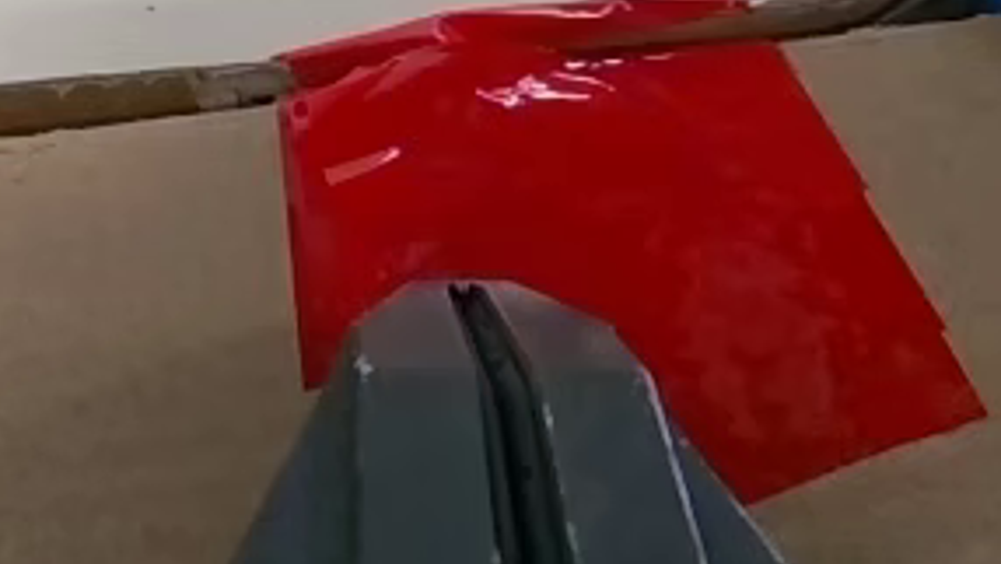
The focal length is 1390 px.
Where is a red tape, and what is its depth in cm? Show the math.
Location: (670, 190)
Edges: (294, 287), (883, 228)
Size in pixels = √((883 − 294)² + (287 − 228)²) = 592 px
True size ≈ 5.3 cm
Depth = focal length × true size / size in pixels = 1390 × 5.3 / 592 = 12.4 cm
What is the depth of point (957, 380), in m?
0.113
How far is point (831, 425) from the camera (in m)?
0.110
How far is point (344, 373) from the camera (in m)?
0.079
